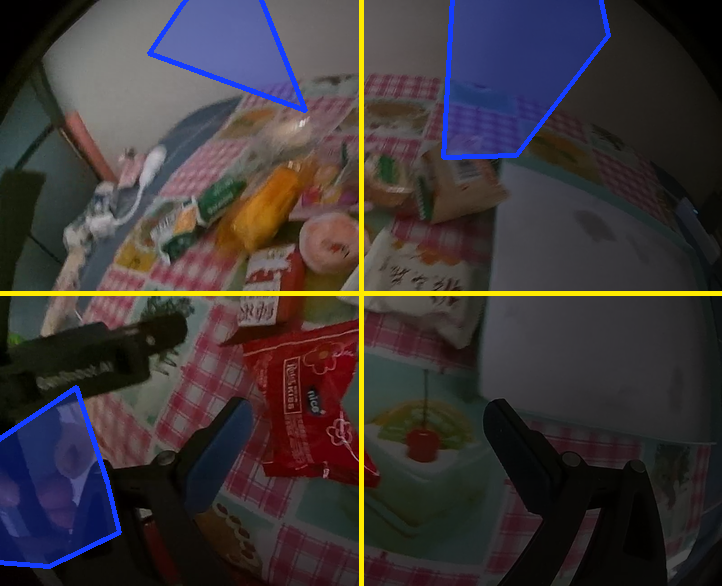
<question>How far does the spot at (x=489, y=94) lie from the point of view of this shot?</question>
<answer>~293 mm</answer>
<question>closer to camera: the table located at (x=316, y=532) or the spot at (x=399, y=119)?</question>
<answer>the table located at (x=316, y=532)</answer>
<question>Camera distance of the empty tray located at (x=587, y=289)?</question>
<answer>~171 mm</answer>
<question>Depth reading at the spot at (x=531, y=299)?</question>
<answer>~174 mm</answer>
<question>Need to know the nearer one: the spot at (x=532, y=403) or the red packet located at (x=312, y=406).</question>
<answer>the red packet located at (x=312, y=406)</answer>
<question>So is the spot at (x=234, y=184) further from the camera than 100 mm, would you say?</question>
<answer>yes</answer>
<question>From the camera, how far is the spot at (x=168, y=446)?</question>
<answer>~152 mm</answer>
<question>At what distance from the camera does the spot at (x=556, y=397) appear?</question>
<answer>~145 mm</answer>
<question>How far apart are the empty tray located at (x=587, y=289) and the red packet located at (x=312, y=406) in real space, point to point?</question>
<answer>~218 mm</answer>
